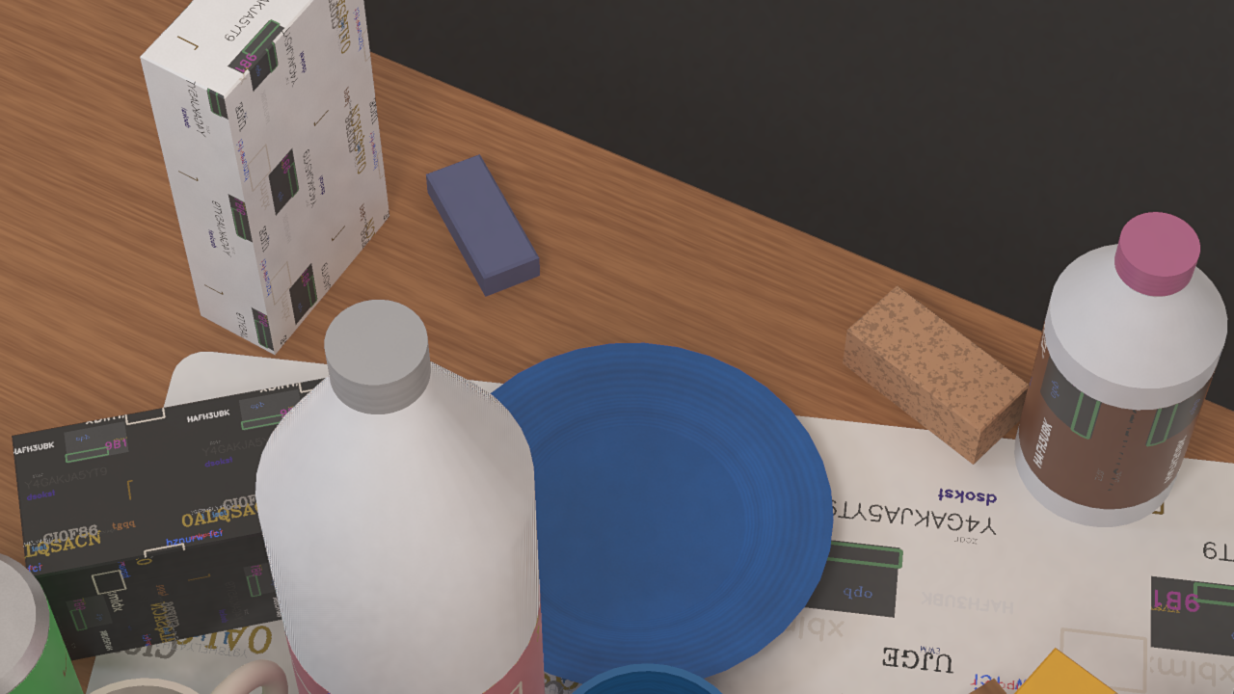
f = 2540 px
depth to the point at (262, 149) ... 101.1 centimeters
distance from camera to the bottle near (1120, 375) ... 97.3 centimeters
shallower of the point at (14, 23) and the box near (268, 153) ... the box near (268, 153)
the point at (701, 568) depth ... 104.6 centimeters
the point at (688, 310) depth ... 112.4 centimeters
nearer the camera, the point at (1231, 352) or the point at (252, 562) ... the point at (252, 562)
